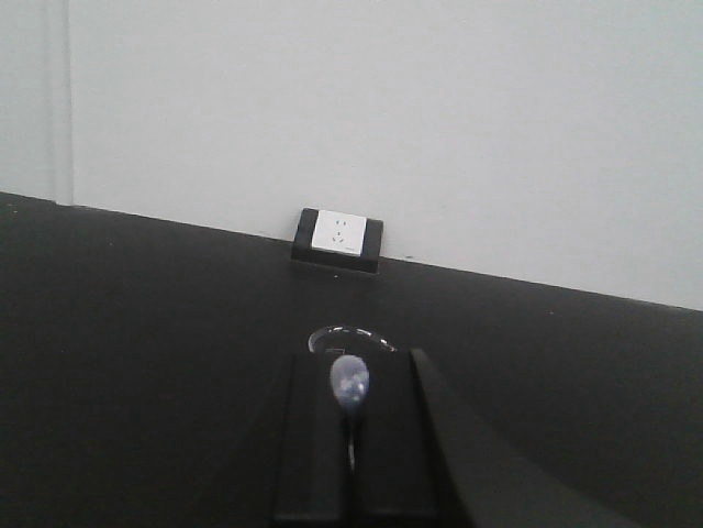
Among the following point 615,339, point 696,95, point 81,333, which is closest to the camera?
point 81,333

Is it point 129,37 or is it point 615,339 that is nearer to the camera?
point 615,339

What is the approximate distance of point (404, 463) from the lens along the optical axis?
0.278 ft

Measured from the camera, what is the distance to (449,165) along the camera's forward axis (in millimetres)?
921

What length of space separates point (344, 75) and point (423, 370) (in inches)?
33.01

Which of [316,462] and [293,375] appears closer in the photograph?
[316,462]

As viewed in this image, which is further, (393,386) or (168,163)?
(168,163)

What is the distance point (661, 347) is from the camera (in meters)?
0.795

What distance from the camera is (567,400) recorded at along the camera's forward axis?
0.619 m

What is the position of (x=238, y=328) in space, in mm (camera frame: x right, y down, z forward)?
(-137, 100, 664)

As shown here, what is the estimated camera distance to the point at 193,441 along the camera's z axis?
18.45 inches

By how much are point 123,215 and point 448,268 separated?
0.598 metres

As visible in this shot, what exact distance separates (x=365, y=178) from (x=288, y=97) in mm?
188

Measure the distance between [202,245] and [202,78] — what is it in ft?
0.918

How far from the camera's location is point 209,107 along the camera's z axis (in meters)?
0.925

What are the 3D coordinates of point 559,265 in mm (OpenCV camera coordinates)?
(369, 34, 962)

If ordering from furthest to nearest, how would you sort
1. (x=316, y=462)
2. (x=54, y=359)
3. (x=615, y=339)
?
(x=615, y=339), (x=54, y=359), (x=316, y=462)

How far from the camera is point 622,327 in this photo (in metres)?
0.844

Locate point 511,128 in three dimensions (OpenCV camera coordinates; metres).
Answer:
(0.264, -0.194, 0.894)

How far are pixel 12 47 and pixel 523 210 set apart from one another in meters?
0.909

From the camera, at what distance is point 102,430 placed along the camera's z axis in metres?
0.465

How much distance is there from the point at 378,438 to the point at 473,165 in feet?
2.851

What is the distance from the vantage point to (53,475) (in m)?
0.413
